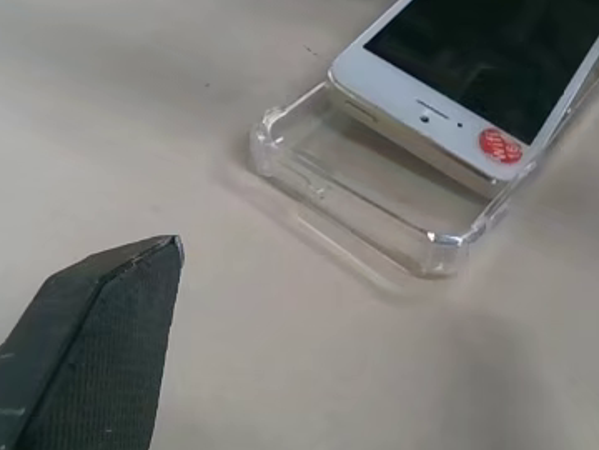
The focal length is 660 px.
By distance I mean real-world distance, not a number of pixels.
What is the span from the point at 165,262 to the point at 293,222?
54 millimetres

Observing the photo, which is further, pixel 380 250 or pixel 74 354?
pixel 380 250

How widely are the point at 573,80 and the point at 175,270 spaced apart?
124mm

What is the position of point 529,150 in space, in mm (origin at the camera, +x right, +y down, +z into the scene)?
(56, -18, 154)

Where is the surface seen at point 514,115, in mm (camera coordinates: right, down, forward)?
(54, -27, 160)

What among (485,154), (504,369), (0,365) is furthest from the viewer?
(485,154)

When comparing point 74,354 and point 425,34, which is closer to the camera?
point 74,354

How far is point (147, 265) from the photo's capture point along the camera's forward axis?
8.8 centimetres

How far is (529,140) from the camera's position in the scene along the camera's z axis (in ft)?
0.512

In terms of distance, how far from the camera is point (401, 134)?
0.159 m

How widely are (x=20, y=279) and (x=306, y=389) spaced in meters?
0.058

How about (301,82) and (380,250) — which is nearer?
(380,250)

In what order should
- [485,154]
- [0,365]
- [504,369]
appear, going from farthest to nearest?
[485,154]
[504,369]
[0,365]

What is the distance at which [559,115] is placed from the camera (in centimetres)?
16.2

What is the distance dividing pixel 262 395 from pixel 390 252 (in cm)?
4.4

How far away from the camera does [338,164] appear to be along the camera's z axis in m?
0.159

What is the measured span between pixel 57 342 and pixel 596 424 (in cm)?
9.7

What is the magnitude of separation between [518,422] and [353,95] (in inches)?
3.33

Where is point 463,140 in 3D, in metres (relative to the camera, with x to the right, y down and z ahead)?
(0.039, -0.020, 0.154)

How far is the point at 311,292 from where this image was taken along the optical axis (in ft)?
0.437

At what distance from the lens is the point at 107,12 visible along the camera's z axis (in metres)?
0.186

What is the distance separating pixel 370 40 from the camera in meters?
0.168

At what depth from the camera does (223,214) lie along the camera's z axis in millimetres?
144
